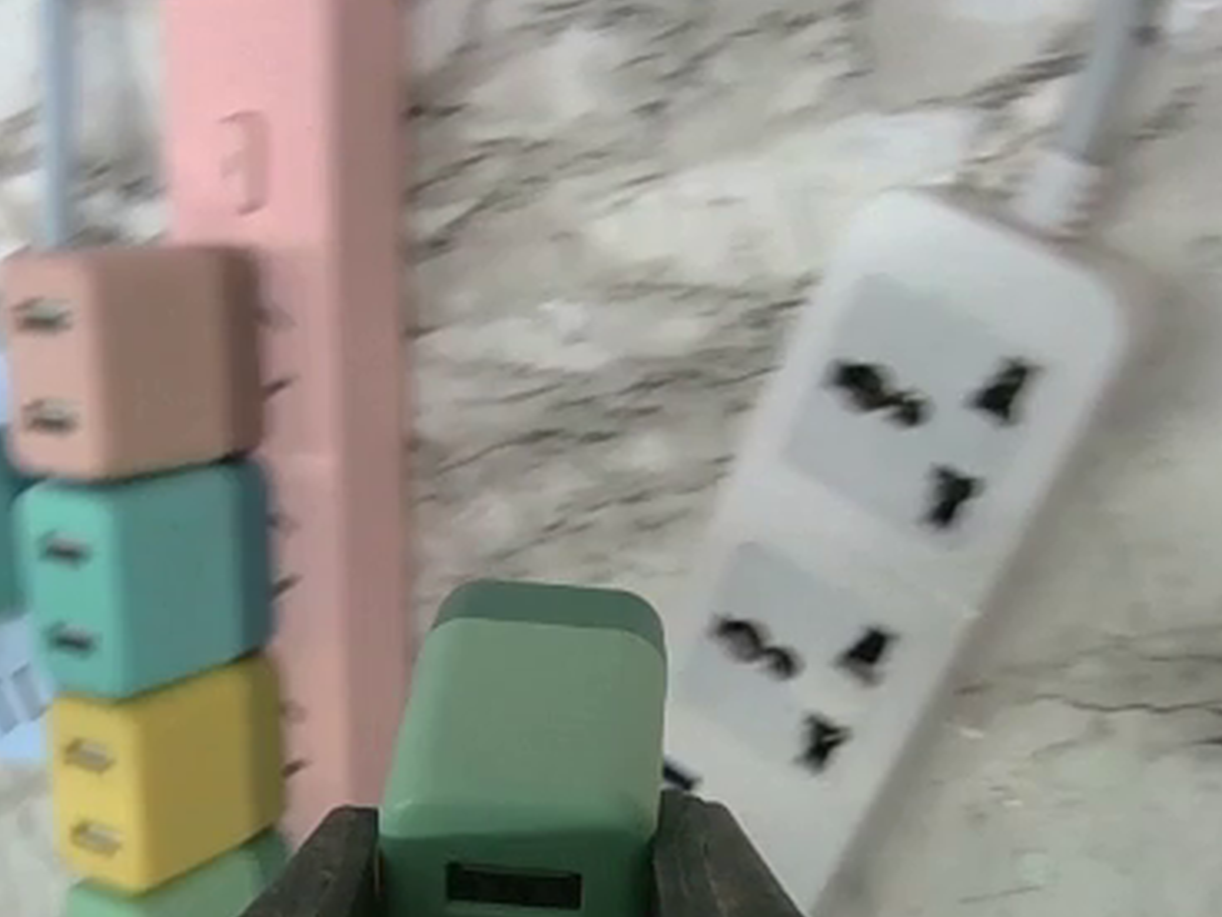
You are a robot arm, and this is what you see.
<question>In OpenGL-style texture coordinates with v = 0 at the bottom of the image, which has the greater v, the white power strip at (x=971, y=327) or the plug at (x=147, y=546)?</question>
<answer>the white power strip</answer>
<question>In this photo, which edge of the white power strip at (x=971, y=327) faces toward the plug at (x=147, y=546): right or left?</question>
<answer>left</answer>
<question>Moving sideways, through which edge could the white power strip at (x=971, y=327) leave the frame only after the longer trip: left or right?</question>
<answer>left</answer>
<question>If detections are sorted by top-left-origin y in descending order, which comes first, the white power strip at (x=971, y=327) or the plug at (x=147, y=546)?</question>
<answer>the plug</answer>
